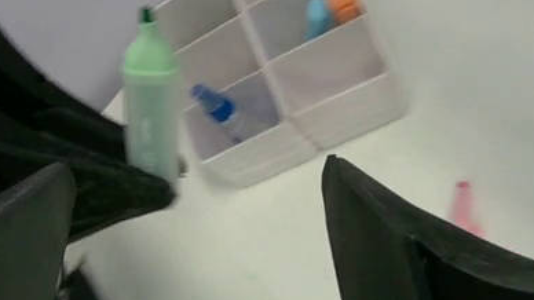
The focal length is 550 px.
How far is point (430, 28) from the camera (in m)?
0.501
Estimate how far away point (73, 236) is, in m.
0.256
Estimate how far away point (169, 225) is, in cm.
56.9
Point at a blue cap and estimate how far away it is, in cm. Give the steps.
Position in the image: (218, 105)
Edge pixels: (196, 84), (230, 118)
Apparent span = √((230 - 196)² + (118 - 84)²) = 48 px
True span ≈ 4.1 cm
Depth = focal length · true span / apparent span = 550 · 4.1 / 48 = 47.0 cm
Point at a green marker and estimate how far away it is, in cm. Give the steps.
Position in the image: (150, 69)
Edge pixels: (124, 95), (176, 95)
Apparent span = 176 - 124 = 52 px
True span ≈ 2.2 cm
Depth = focal length · true span / apparent span = 550 · 2.2 / 52 = 23.3 cm
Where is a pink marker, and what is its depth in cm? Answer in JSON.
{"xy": [463, 207], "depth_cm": 40.8}
